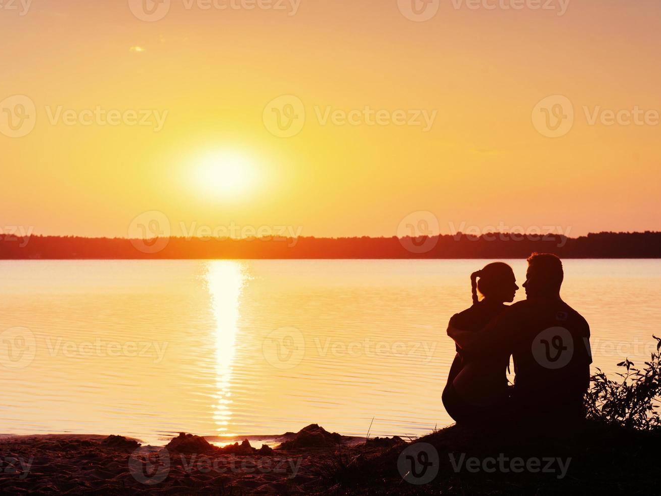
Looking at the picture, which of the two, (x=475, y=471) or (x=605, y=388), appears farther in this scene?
(x=605, y=388)

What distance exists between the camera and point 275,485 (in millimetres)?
9324

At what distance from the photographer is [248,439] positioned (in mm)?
13829

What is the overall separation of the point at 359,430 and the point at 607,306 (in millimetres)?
35868

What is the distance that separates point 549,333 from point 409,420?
8512mm

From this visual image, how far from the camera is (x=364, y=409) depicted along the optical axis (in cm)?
1745

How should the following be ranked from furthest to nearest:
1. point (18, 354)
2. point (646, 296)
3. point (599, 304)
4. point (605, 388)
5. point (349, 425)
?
point (646, 296)
point (599, 304)
point (18, 354)
point (349, 425)
point (605, 388)

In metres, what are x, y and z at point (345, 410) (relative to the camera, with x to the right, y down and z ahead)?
(0.36, 3.78, 17.51)

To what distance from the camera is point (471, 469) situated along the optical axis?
27.2ft

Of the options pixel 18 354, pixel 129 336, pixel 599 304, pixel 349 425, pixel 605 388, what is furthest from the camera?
pixel 599 304

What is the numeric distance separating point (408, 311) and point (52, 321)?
20342 mm

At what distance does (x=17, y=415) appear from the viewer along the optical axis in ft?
55.2

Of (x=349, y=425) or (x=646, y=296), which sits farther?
(x=646, y=296)

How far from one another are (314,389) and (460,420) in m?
11.5

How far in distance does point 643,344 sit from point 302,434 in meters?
19.2

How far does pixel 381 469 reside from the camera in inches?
355

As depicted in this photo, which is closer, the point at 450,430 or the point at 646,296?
the point at 450,430

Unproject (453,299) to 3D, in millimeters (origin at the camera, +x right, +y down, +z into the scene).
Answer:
(9451, 3933, 57321)

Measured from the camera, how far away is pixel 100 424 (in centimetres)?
1578

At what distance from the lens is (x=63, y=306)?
173 ft

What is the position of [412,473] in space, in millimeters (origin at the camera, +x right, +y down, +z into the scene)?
(938, 2563, 8527)

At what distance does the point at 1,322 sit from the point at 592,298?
39.5 meters

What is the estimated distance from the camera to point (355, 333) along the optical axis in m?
33.3
